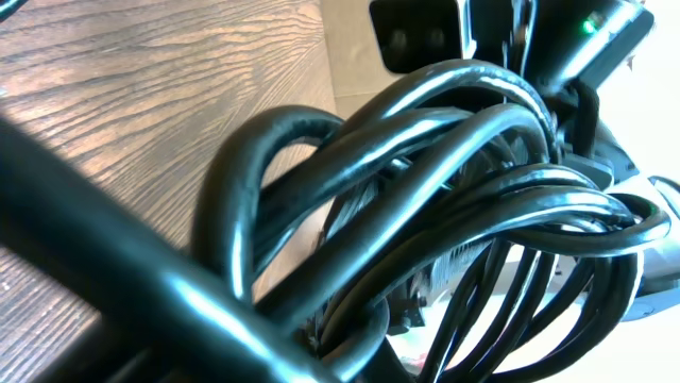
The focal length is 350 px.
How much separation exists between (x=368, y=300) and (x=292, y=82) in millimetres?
495

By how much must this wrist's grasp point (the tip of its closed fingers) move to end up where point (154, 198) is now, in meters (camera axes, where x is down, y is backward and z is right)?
(-0.030, -0.114, -0.113)

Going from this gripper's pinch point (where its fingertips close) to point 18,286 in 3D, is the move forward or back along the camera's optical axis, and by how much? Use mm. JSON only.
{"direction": "forward", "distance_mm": 36}

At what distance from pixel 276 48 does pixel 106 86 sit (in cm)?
31.8

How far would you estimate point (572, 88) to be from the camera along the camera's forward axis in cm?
22.0

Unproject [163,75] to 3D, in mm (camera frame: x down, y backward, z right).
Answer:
(-77, -224, -116)

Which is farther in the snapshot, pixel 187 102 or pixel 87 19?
pixel 187 102

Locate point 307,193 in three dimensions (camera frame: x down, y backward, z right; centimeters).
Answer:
(0.0, -6.1, -0.6)

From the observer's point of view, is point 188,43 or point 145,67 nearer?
point 145,67

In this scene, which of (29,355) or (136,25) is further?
(136,25)

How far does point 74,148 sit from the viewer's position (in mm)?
158

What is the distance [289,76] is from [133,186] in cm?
37.0

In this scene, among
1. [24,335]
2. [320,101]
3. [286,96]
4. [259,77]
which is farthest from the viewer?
[320,101]

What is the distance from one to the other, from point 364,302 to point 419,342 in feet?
1.309

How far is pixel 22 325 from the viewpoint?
13.1 centimetres

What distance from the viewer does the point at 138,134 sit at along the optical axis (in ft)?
0.653

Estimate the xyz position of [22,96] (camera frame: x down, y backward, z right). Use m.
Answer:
(-0.038, -0.137, -0.127)

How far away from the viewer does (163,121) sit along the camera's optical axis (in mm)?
221

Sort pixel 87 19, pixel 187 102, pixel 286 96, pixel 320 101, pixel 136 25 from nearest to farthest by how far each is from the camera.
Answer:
pixel 87 19
pixel 136 25
pixel 187 102
pixel 286 96
pixel 320 101

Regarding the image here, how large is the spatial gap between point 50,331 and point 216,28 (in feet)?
0.846

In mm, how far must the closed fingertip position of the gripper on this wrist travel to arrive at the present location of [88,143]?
151

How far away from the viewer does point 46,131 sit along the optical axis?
0.477 ft

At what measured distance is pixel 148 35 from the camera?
213mm

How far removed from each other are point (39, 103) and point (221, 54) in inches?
7.30

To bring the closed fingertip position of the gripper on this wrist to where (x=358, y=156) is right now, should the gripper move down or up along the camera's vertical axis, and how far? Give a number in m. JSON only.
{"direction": "up", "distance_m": 0.040}

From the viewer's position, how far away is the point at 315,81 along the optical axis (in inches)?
27.55

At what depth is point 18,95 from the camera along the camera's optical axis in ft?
0.445
